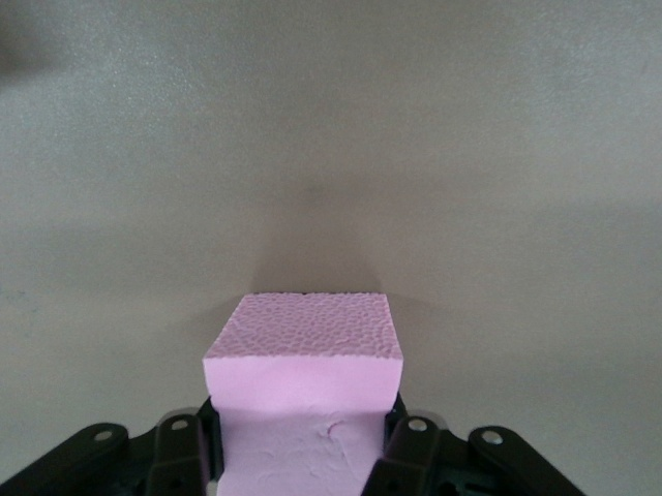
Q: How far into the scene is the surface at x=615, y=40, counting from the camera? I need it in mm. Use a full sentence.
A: Relative to the camera, the surface at x=615, y=40 sits at a depth of 149mm.
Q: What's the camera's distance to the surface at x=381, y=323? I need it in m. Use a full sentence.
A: In camera coordinates, the surface at x=381, y=323 has a depth of 0.141m.
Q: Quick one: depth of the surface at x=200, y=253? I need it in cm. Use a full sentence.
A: From the viewpoint of this photo, the surface at x=200, y=253 is 17.0cm away.
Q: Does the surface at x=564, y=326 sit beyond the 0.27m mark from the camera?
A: no
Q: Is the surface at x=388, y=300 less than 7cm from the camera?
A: no
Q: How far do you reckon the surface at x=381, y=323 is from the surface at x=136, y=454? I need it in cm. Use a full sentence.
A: The real-world distance between the surface at x=381, y=323 and the surface at x=136, y=454 is approximately 8.2cm.
